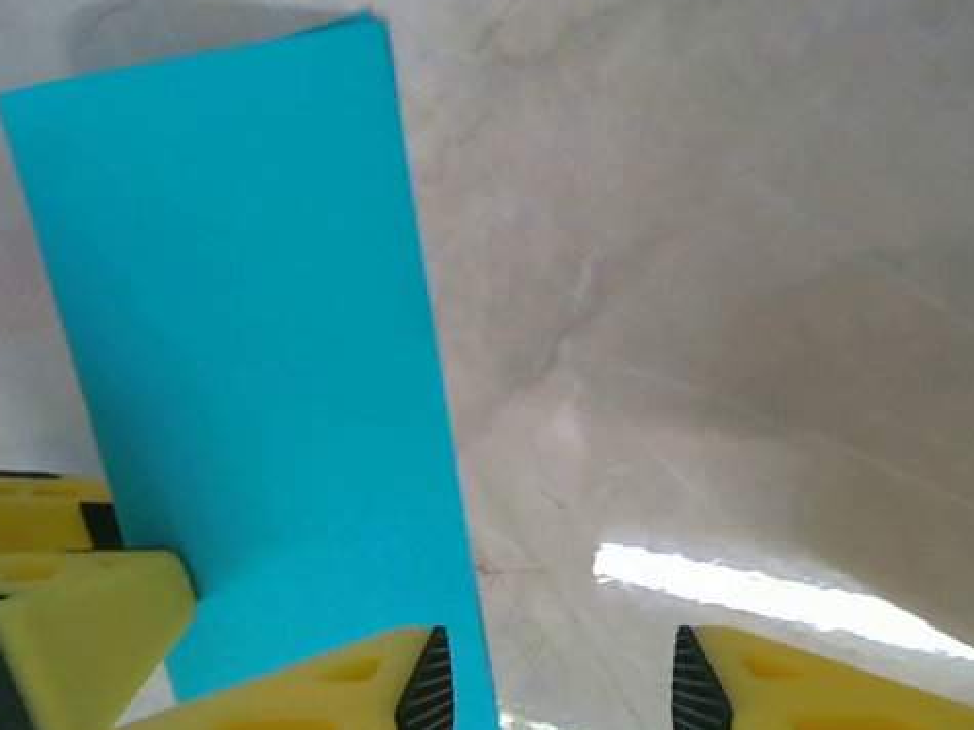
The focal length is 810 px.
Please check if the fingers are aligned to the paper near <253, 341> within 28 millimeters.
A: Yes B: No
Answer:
B
